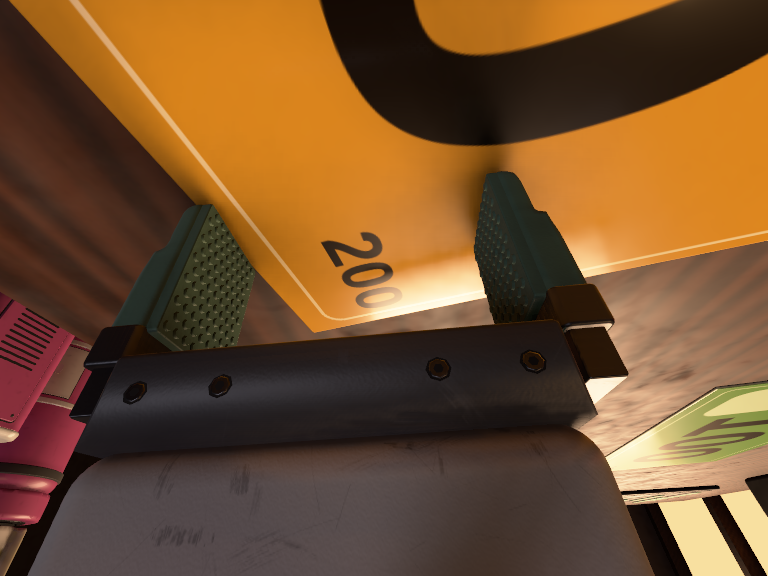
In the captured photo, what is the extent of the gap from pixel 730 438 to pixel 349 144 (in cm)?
73.1

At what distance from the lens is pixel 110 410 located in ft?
0.213

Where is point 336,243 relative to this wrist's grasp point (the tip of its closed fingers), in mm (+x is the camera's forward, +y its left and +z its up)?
(9, 9, -5)

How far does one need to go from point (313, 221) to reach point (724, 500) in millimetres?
3001

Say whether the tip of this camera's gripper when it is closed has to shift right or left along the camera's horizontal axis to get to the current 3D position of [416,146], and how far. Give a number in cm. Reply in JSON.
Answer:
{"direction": "right", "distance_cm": 2.2}

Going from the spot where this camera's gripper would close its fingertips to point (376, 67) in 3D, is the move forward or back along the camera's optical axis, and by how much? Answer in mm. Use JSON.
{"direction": "back", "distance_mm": 41}

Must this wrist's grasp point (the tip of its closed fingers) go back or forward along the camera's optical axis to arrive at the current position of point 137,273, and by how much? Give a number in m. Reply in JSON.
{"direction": "forward", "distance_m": 0.020}

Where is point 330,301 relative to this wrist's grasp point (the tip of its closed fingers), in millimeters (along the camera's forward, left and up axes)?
(40, 16, -30)

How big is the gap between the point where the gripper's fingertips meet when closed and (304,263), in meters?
0.032

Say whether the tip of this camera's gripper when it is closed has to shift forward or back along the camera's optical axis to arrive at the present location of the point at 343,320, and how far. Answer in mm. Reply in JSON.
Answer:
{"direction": "forward", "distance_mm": 55}

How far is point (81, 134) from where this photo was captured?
10.0 cm

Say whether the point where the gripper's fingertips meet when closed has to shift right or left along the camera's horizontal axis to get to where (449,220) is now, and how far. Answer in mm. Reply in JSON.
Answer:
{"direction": "right", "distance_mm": 37}

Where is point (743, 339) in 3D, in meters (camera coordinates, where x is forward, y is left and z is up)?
(0.240, -0.261, -0.037)

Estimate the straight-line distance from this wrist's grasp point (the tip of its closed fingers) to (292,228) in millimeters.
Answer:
25

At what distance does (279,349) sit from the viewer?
0.069 metres

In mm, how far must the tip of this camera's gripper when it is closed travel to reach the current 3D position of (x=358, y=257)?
19

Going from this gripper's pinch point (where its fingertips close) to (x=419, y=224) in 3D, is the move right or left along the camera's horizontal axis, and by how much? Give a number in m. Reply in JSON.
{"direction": "right", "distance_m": 0.025}

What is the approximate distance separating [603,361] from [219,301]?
0.113 m

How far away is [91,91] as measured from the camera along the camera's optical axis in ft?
0.299

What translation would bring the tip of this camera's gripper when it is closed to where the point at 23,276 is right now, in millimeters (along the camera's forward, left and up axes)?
(18, 149, -18)
